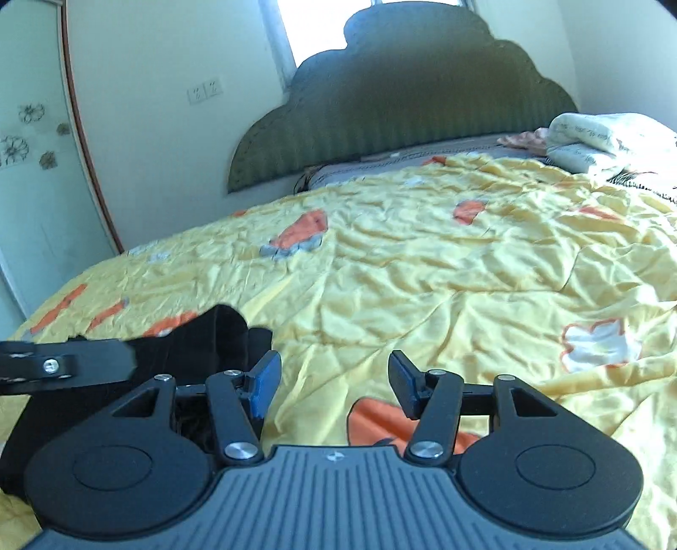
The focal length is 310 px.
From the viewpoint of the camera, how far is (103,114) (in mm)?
1174

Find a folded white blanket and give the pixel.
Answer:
[609, 140]

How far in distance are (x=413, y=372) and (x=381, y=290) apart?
19.4 cm

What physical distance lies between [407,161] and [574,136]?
1.984ft

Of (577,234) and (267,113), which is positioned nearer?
(577,234)

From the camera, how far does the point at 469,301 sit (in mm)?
245

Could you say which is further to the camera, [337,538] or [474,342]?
[474,342]

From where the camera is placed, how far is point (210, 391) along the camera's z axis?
0.08m

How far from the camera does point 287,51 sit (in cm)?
120.7

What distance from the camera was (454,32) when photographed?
114.6 centimetres

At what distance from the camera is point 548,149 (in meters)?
0.71

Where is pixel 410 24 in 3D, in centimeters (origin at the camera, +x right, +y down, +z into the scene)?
(37.0, -125.0, 112.7)

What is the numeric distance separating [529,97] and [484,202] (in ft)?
5.05

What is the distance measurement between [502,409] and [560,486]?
30mm

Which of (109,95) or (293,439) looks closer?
(293,439)

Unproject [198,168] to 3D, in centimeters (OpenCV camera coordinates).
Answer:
(-66.9, -56.3, 139.5)

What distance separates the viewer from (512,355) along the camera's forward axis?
183 mm

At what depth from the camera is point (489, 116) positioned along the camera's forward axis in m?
1.36

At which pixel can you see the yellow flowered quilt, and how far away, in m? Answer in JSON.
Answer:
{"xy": [444, 275], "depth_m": 0.288}
